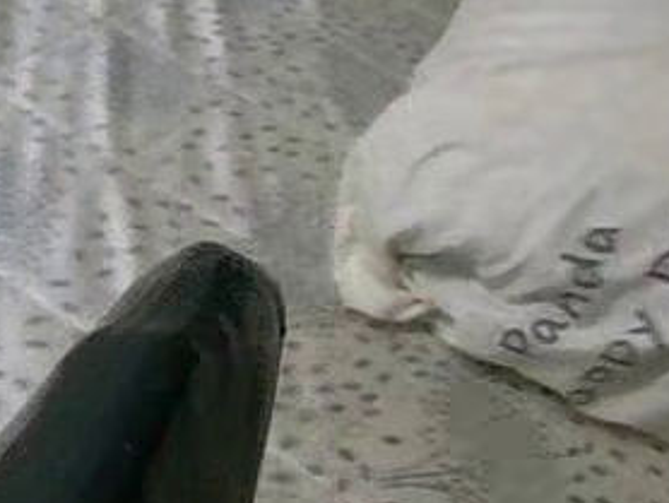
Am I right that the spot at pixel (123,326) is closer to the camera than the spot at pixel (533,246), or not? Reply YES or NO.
YES
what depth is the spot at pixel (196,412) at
77 millimetres
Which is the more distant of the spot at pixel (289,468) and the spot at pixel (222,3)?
the spot at pixel (222,3)
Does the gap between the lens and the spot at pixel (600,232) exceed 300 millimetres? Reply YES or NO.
YES
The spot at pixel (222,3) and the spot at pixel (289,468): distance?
374 millimetres
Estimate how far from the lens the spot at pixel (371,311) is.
524 millimetres
